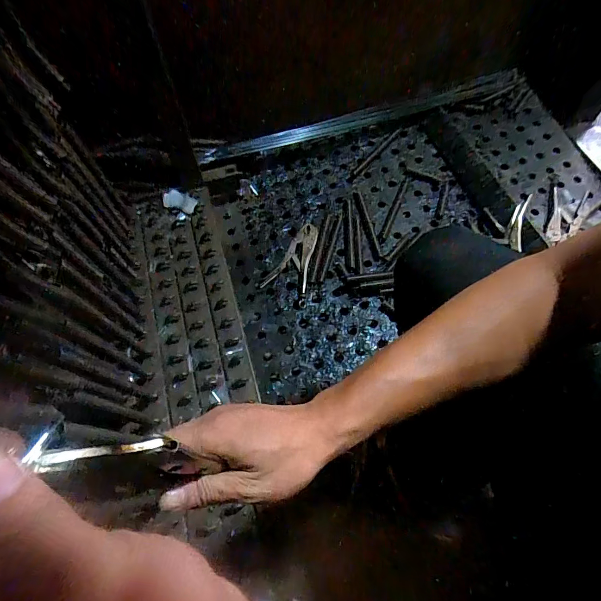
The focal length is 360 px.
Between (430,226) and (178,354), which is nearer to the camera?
(178,354)

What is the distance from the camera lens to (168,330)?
2.467 feet

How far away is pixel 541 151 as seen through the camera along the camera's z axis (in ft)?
3.392

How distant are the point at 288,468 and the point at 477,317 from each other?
0.654 ft

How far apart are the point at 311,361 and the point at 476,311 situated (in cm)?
53.4

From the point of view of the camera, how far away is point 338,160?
1052mm

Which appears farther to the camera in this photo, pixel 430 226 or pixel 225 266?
pixel 430 226

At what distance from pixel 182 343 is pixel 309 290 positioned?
0.326 m

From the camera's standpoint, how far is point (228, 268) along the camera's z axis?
0.813 m

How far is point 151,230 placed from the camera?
859mm

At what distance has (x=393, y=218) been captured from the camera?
0.990 m

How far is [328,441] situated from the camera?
282mm

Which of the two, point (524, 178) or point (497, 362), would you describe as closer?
point (497, 362)

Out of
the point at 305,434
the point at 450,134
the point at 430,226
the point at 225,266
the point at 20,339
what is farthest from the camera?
the point at 450,134

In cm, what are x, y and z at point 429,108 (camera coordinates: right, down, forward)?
(36.0, -53.7, 103.9)

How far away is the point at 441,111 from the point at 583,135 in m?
0.383

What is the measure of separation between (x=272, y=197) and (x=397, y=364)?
796mm

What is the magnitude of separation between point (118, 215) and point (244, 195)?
345 millimetres

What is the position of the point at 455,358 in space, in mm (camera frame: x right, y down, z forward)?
(129, 48, 306)

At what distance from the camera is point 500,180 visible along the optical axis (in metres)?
0.992

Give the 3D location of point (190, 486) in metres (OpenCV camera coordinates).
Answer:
(-0.078, 0.132, 0.252)

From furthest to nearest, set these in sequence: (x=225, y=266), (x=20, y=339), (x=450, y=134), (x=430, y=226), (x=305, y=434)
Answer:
(x=450, y=134) → (x=430, y=226) → (x=225, y=266) → (x=20, y=339) → (x=305, y=434)

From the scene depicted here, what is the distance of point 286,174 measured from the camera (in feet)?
3.410
